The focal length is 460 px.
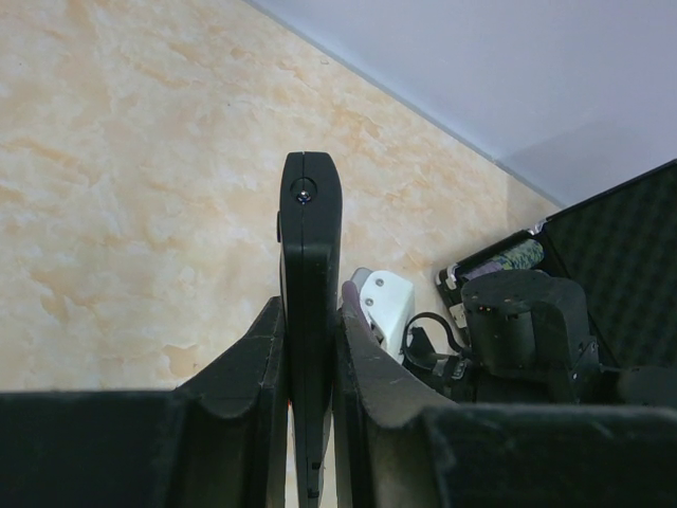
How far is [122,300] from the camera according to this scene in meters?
0.384

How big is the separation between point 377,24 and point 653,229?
1.515ft

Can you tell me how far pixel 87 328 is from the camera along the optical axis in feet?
1.186

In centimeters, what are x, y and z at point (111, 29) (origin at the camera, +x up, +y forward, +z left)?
(24.0, 47.0, 24.3)

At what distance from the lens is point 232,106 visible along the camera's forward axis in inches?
20.45

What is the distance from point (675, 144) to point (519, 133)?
0.743ft

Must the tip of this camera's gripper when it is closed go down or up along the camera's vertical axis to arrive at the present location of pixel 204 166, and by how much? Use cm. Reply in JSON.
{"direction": "up", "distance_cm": 11.1}

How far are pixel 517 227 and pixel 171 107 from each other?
0.544 meters

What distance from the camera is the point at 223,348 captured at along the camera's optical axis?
0.418m

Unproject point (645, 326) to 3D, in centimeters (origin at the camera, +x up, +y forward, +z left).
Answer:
(-10.1, 65.7, -42.6)

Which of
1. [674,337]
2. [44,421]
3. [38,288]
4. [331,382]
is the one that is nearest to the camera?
[44,421]

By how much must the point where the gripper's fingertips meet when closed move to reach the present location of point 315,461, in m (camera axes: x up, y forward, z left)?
(-0.037, -0.026, -0.003)

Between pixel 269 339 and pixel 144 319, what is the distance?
0.323m

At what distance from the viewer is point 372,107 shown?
0.655 meters

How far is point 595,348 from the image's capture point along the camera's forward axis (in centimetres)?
30.9

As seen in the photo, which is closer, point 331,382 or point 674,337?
point 331,382

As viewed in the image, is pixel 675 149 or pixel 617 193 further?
pixel 675 149

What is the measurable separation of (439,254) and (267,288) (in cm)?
26.2

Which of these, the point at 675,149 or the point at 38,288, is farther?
the point at 675,149

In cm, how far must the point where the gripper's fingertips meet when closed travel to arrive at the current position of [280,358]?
4.8

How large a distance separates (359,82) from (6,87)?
0.433m

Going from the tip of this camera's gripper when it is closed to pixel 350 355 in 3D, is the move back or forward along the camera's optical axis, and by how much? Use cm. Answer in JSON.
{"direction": "back", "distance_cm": 5.0}

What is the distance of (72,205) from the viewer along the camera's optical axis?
0.387 meters

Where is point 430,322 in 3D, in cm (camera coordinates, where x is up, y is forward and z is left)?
(-8.4, 56.9, -11.1)

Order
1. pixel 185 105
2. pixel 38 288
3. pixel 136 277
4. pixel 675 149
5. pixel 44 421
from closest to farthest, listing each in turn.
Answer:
1. pixel 44 421
2. pixel 38 288
3. pixel 136 277
4. pixel 185 105
5. pixel 675 149

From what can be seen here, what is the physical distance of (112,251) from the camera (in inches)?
15.47

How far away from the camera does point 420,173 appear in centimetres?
66.0
